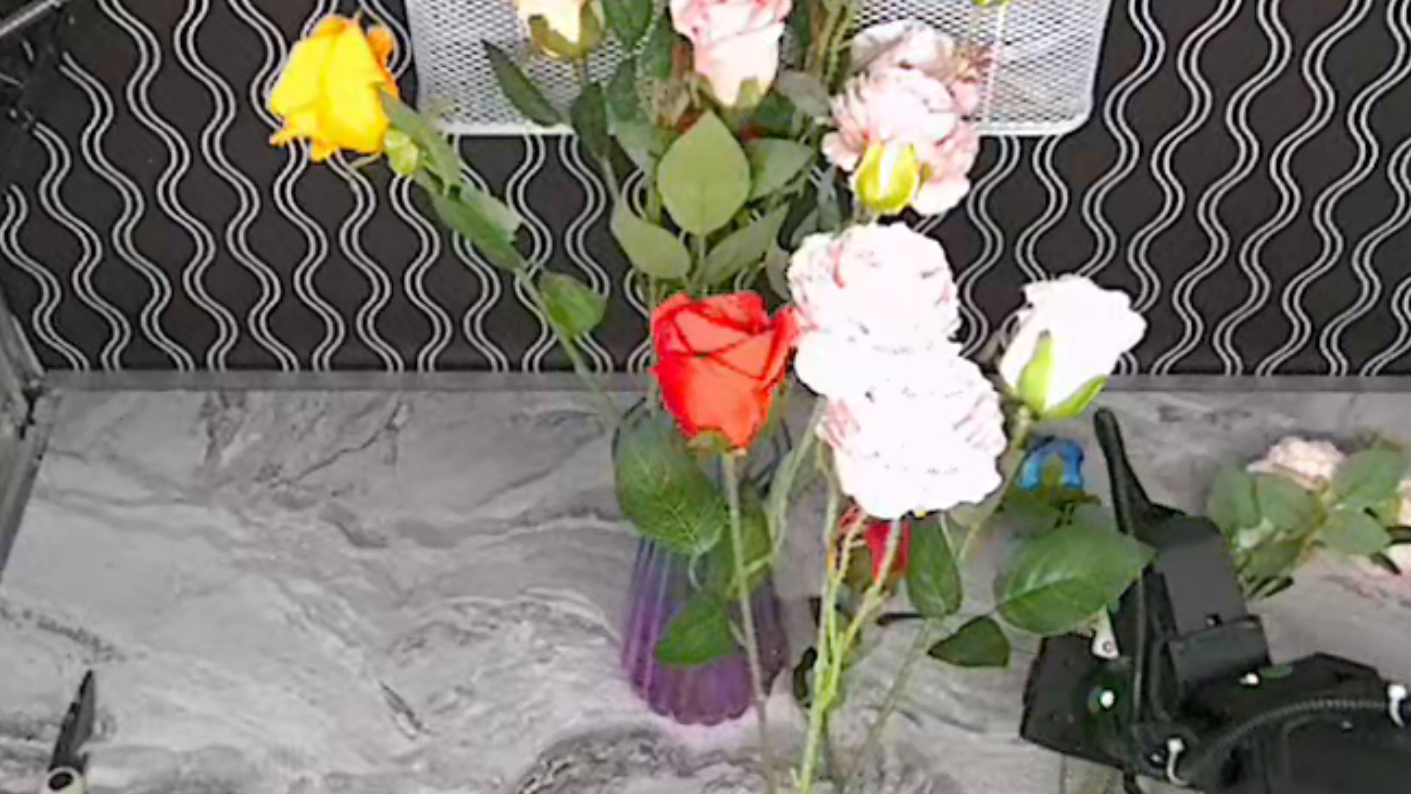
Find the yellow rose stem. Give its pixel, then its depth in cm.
(331, 77), 77.7 cm
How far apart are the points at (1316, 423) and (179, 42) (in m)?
0.841
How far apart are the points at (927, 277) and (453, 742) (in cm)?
52.1
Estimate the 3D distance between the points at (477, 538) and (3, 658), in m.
0.320
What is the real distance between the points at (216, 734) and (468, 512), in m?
0.233
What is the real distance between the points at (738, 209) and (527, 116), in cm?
14.3
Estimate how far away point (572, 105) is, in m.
0.842
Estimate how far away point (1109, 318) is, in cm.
65.6
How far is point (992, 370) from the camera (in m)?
0.668
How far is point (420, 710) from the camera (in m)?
1.047
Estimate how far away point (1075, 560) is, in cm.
66.9
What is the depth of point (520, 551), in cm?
112.4
